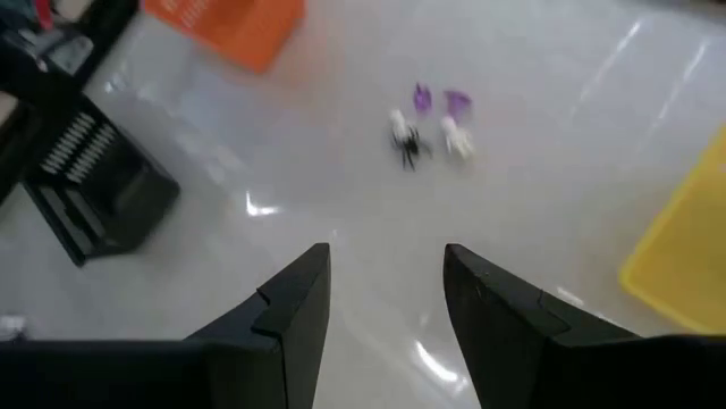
Question: Relative to where the hand is now, is the tiny purple trinket seen at (422, 94) left or right?
(A) right
(B) left
Answer: (A) right

Question: Figure out the three-component gripper-frame offset to the yellow basket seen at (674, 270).
(A) right: 17.8 centimeters, up: 6.0 centimeters, forward: 9.8 centimeters
(B) right: 17.8 centimeters, down: 6.0 centimeters, forward: 9.8 centimeters
(C) left: 17.8 centimeters, up: 6.0 centimeters, forward: 9.8 centimeters
(D) left: 17.8 centimeters, down: 6.0 centimeters, forward: 9.8 centimeters
Answer: (B) right: 17.8 centimeters, down: 6.0 centimeters, forward: 9.8 centimeters

Question: So if I just push forward from here, do I pass within 4.4 centimeters of the black spider?
(A) Yes
(B) No
Answer: (A) Yes

Question: In image space from the wrist cam, does the gripper go up or down toward the tiny purple trinket seen at (422, 94)?
(A) down
(B) up
Answer: (B) up

Question: find the forward offset of the tiny purple trinket seen at (422, 94) from the fingertips along the gripper's axis
(A) 22.7 centimeters
(B) 13.4 centimeters
Answer: (A) 22.7 centimeters

